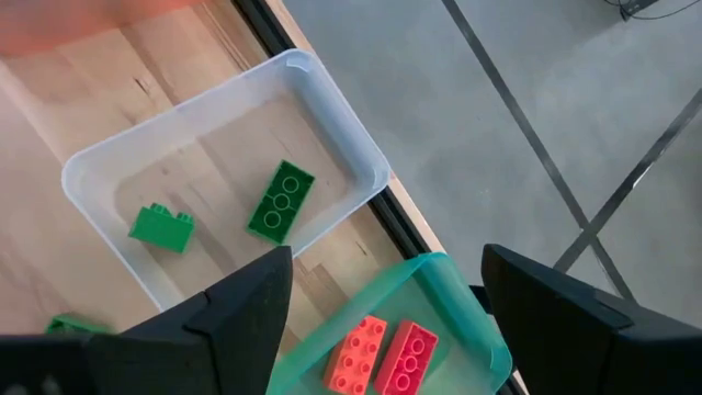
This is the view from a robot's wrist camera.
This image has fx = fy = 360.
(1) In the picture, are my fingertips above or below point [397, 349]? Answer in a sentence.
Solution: In the picture, the fingertips are above point [397, 349].
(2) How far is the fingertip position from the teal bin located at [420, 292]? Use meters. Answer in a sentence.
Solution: The teal bin located at [420, 292] is located 0.255 m from the end effector's fingertips.
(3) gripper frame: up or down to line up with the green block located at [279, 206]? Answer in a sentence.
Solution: To aim directly at the green block located at [279, 206], the end effector must shift, in its own frame, down.
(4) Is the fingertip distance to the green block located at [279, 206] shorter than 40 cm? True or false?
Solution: True
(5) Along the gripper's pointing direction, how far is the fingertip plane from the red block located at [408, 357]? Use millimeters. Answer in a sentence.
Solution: Along the gripper's pointing direction, the red block located at [408, 357] lies ahead of the fingertips by 145 mm.
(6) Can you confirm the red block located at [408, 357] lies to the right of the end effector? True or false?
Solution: True
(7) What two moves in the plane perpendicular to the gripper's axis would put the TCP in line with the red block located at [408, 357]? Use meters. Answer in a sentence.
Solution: The sideways and vertical offset from the gripper's axis to the red block located at [408, 357] is 0.034 m to the right and 0.183 m down.
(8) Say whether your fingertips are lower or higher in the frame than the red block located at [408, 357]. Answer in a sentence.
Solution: In the frame, the fingertips appear higher than the red block located at [408, 357].
